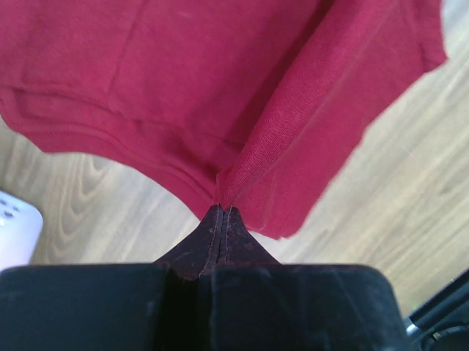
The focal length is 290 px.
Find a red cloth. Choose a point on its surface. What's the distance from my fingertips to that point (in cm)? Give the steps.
Where the fingertips would meet: at (225, 210), depth ≈ 14.9 cm
Red cloth: at (239, 102), depth ≈ 21.6 cm
Forward = object depth - fingertip depth = 21.6 - 14.9 = 6.7 cm
Right of the fingertips ≈ 0.8 cm
Down from the fingertips ≈ -7.4 cm
Total distance = √(forward² + right² + down²) = √(6.7² + 0.8² + (-7.4)²) = 10.0 cm
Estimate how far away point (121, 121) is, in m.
0.22
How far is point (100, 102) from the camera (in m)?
0.21
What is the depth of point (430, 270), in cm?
31.6
